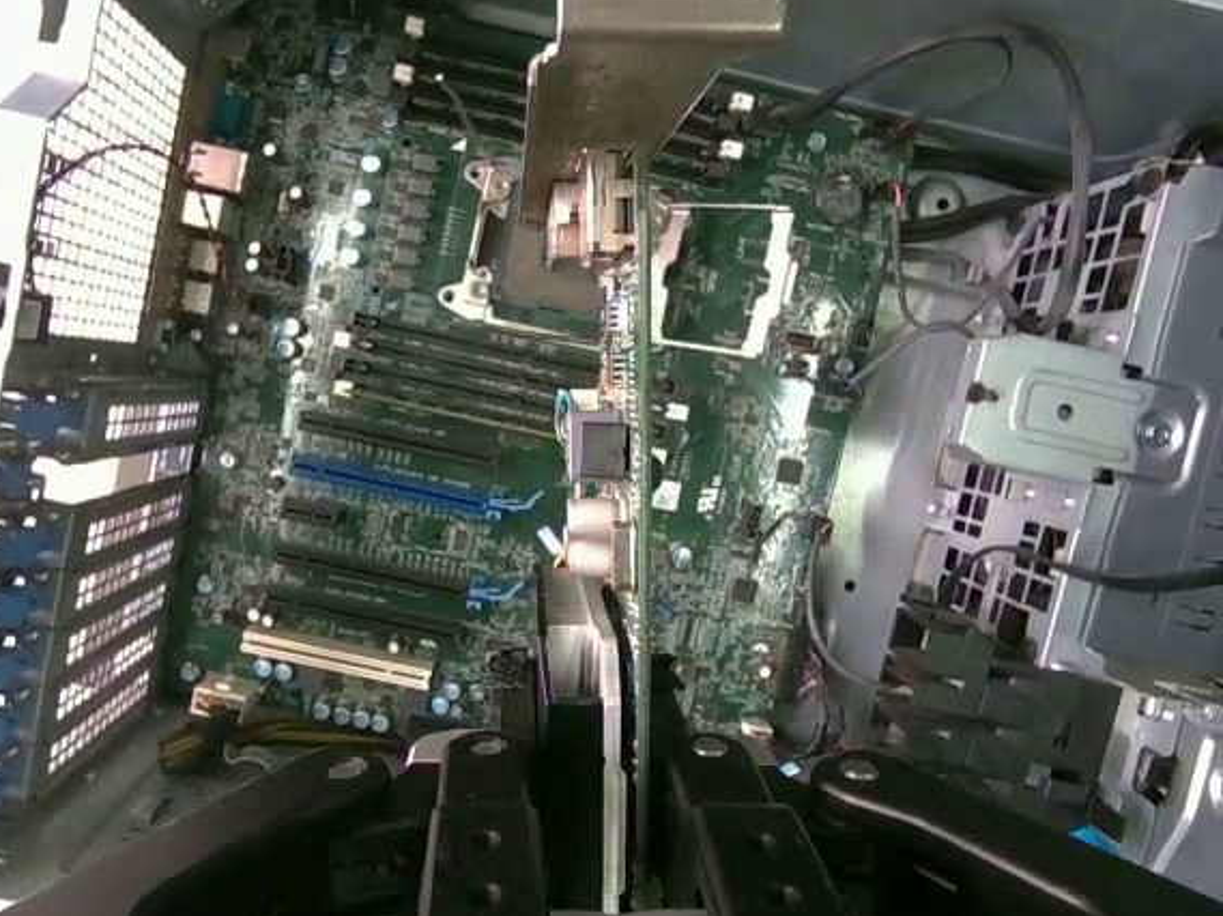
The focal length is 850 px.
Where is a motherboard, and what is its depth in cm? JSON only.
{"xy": [398, 338], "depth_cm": 37.8}
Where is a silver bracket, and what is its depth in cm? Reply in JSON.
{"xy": [1054, 409], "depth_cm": 30.8}
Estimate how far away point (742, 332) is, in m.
0.383
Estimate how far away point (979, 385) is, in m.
0.305
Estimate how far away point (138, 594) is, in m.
0.346
